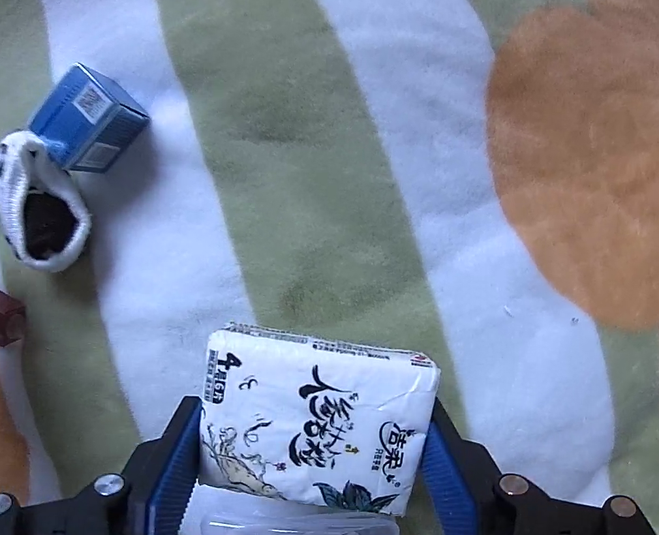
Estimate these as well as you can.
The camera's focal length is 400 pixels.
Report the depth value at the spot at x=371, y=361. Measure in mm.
approximately 99 mm

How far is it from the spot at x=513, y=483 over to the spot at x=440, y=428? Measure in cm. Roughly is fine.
approximately 3 cm

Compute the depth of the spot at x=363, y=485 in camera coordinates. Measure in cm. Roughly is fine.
approximately 10 cm

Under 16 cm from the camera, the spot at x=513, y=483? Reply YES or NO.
YES

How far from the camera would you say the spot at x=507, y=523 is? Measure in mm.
approximately 64 mm

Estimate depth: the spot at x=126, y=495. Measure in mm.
approximately 68 mm

